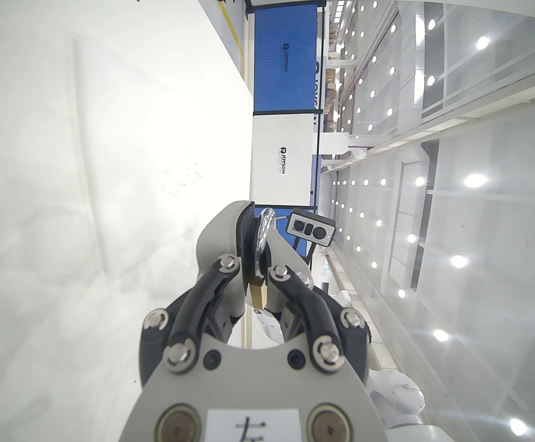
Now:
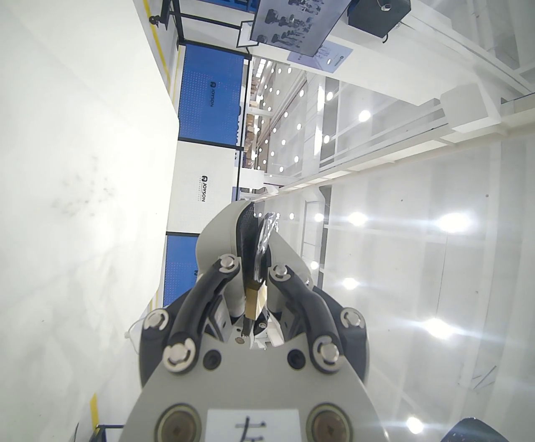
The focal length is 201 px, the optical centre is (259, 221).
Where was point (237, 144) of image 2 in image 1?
[316, 106]
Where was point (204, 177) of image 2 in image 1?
[282, 149]
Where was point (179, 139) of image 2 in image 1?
[255, 113]
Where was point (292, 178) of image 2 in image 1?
[384, 136]
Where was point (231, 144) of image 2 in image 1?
[309, 108]
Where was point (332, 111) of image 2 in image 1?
[437, 43]
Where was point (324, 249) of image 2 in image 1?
[427, 220]
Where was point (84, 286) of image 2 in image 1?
[188, 249]
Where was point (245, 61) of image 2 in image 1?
[319, 8]
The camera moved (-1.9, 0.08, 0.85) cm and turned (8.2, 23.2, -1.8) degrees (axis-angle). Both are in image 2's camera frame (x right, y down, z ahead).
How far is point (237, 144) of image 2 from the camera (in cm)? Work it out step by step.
In image 1: (316, 106)
Lens distortion: small
Without the rotation = (316, 106) rotated by (-8.2, -23.2, 1.8) degrees = (235, 145)
Disparity in x = 235 - 237 = -2 px, too small to triangulate
Depth ≈ 290.3 cm
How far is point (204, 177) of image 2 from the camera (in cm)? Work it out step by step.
In image 1: (282, 149)
Lens distortion: small
Without the rotation = (282, 149) rotated by (-8.2, -23.2, 1.8) degrees = (201, 178)
Disparity in x = 201 - 204 = -3 px, too small to triangulate
Depth ≈ 278.6 cm
